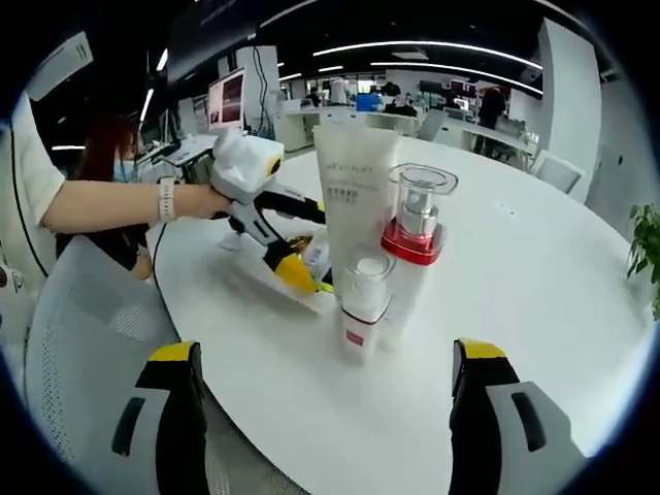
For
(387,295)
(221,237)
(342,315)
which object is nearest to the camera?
(387,295)

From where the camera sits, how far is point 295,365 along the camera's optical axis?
0.190 metres

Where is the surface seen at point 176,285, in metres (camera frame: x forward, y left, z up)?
(0.285, 0.238, -0.059)

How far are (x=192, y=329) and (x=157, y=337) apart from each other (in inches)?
2.56

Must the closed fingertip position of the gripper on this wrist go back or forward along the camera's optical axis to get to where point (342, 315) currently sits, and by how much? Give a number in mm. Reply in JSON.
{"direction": "forward", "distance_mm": 22}

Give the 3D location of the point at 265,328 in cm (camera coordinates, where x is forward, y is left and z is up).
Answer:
(22.5, 6.8, -8.9)

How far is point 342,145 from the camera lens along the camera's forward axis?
0.127 m

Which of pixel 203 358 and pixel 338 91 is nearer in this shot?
pixel 203 358

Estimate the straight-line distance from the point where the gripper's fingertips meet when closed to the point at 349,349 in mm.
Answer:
57

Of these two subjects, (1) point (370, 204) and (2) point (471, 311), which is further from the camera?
(2) point (471, 311)

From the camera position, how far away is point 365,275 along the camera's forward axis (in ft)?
0.380

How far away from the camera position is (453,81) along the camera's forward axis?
2.947 metres

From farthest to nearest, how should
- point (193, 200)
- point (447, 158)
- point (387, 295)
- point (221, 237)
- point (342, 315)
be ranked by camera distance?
1. point (447, 158)
2. point (221, 237)
3. point (193, 200)
4. point (342, 315)
5. point (387, 295)

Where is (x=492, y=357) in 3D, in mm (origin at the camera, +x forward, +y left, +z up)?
(68, -75, -49)

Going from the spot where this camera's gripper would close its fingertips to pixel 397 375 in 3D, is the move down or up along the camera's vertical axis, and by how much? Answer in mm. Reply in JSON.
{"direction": "down", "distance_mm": 64}

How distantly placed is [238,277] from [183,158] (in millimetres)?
491

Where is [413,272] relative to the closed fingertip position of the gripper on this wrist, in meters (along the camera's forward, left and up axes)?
(-0.002, -0.041, 0.040)

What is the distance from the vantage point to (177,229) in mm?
424

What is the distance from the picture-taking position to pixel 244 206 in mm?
232

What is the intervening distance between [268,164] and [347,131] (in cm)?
12.4

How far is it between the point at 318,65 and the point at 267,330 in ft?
19.019

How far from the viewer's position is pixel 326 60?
3783 mm

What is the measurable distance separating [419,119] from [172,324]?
2557 mm

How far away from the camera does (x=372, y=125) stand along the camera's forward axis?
230.6 centimetres

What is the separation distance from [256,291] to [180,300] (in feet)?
0.403

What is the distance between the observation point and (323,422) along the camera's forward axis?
0.470ft
